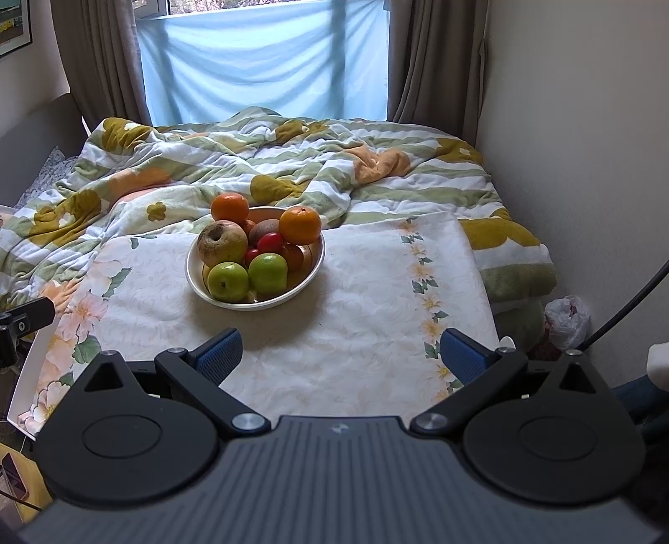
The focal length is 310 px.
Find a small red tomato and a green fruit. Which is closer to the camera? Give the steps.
Small red tomato: at (270, 242), depth: about 39.6 cm
Green fruit: at (228, 278), depth: about 35.3 cm
Compare the depths: 35.3 < 39.6
Answer: green fruit
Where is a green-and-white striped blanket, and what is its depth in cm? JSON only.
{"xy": [263, 155], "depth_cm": 107.6}
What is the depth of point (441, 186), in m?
0.90
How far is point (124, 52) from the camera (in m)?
0.97
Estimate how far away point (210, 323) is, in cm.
36.5
